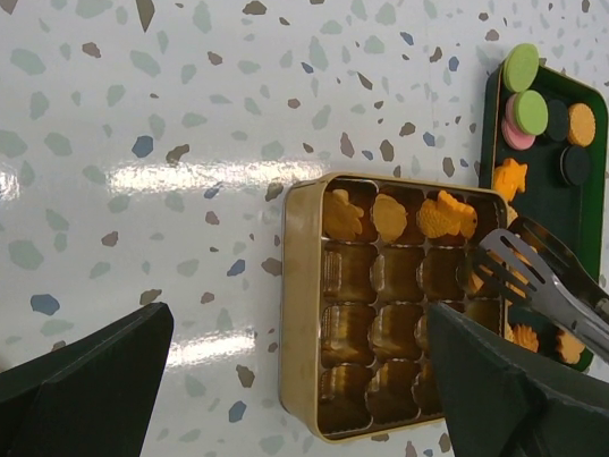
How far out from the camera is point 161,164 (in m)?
0.299

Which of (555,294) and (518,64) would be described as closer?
(555,294)

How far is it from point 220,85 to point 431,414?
0.943 feet

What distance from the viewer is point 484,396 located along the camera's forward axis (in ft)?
0.317

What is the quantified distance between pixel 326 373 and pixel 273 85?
219 millimetres

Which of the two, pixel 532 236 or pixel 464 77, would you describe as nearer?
pixel 532 236

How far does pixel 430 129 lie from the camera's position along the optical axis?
401 millimetres

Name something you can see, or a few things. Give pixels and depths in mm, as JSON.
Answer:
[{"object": "tin", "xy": [297, 303], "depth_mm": 304}]

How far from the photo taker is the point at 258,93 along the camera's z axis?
0.330m

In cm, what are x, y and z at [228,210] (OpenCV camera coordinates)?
(-5.4, -1.3, 31.8)

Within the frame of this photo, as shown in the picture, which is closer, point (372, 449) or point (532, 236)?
point (532, 236)

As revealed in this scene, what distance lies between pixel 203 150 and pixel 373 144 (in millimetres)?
144

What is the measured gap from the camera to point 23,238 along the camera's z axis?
26.4 centimetres

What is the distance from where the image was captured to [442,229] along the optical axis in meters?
0.344

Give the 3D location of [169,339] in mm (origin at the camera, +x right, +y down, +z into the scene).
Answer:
(-45, 37, 147)

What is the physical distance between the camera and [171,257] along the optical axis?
30.0cm

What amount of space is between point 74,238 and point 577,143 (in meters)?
0.496

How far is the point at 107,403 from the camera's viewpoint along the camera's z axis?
0.103 metres
